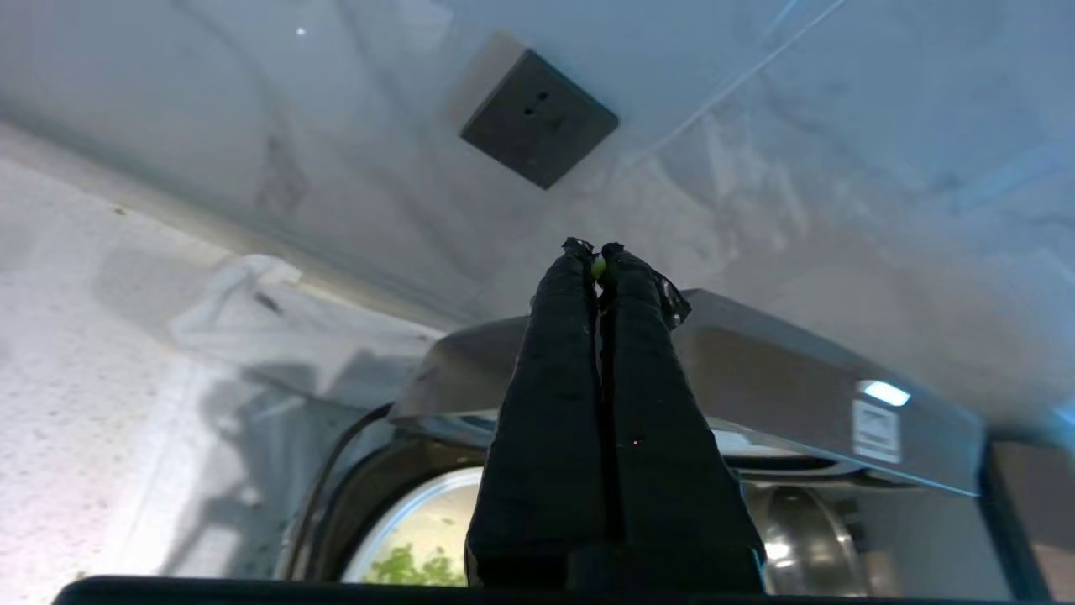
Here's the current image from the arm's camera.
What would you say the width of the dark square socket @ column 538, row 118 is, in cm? The dark square socket @ column 538, row 118: about 9.1 cm.
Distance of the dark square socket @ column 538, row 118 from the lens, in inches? Maybe 16.6 in.
